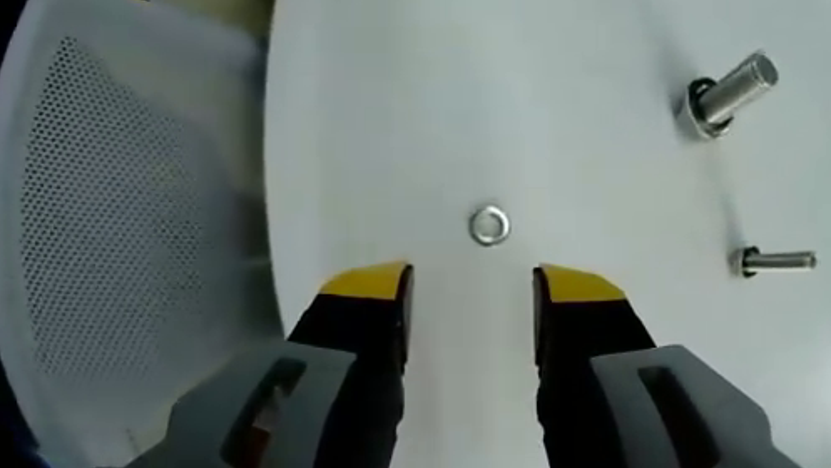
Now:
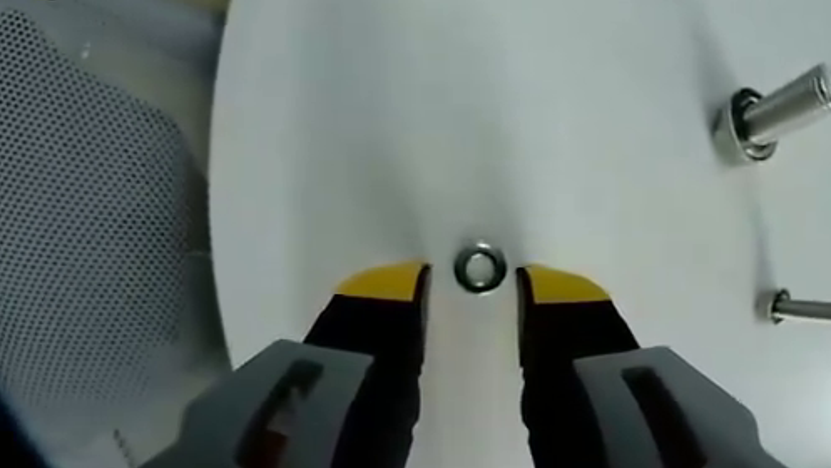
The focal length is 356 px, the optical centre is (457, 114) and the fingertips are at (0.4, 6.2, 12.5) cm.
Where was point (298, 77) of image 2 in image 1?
[335, 92]
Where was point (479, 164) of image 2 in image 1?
[478, 157]
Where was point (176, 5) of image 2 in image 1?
[220, 31]
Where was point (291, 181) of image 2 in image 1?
[329, 178]
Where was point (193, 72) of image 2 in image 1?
[237, 90]
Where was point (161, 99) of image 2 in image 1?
[209, 114]
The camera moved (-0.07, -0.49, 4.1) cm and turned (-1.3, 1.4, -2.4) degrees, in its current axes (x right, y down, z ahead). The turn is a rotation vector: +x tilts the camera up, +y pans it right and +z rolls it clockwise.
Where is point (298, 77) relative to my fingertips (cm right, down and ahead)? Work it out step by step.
Match in image 1: (335, 92)
Lens distortion: too large to triangulate
Estimated depth ≈ 14.7 cm
Right of the camera ≈ -7.1 cm
Down from the camera ≈ -1.6 cm
Offset = (right, down, depth) − fingertips = (-7.1, -1.6, 14.7) − (0.4, 6.2, 12.5) = (-7.5, -7.8, 2.2) cm
Between the fingers? no
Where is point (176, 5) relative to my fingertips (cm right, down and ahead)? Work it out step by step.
Match in image 1: (220, 31)
Lens distortion: too large to triangulate
Estimated depth ≈ 14.6 cm
Right of the camera ≈ -15.7 cm
Down from the camera ≈ -6.1 cm
Offset = (right, down, depth) − fingertips = (-15.7, -6.1, 14.6) − (0.4, 6.2, 12.5) = (-16.1, -12.3, 2.1) cm
Between the fingers? no
